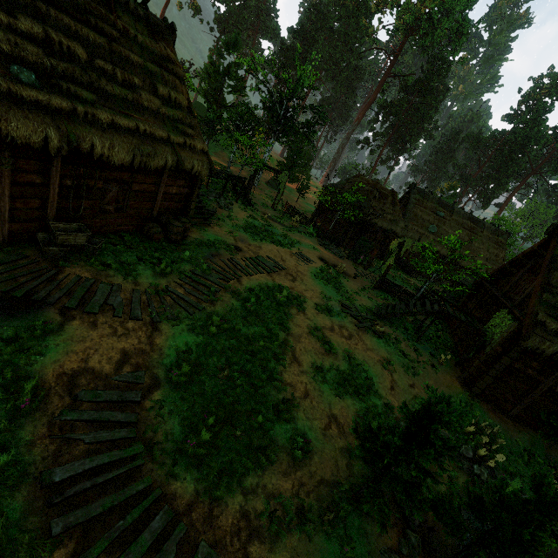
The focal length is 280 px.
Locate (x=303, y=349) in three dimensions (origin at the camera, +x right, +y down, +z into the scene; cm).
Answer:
(92, 260, 1032)

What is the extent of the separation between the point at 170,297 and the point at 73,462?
5006mm

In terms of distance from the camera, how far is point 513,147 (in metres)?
54.3

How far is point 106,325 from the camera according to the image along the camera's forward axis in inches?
282

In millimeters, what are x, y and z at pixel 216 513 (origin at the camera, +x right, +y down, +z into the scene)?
(-1185, 4451, 5305)

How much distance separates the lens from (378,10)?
154 feet

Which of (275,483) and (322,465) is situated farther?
(322,465)

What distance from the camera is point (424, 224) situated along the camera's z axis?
29.4 metres

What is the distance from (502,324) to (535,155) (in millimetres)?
68302

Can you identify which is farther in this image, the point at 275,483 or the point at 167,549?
the point at 275,483

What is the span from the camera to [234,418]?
7.05 metres

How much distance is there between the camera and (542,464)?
10.9m

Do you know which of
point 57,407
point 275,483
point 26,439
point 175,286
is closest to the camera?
point 26,439

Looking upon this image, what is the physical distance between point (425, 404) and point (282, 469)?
3565 mm

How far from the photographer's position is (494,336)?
13.0m

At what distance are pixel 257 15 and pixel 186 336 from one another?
6591 cm

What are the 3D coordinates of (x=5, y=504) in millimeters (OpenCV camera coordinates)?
(-4129, 3405, 4215)

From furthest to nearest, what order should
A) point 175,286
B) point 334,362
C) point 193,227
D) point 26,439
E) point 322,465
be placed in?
point 193,227 → point 334,362 → point 175,286 → point 322,465 → point 26,439

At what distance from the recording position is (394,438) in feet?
17.6

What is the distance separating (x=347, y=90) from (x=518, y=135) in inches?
1358

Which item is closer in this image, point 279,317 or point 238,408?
point 238,408

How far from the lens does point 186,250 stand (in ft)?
41.0

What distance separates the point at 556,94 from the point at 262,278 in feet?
241
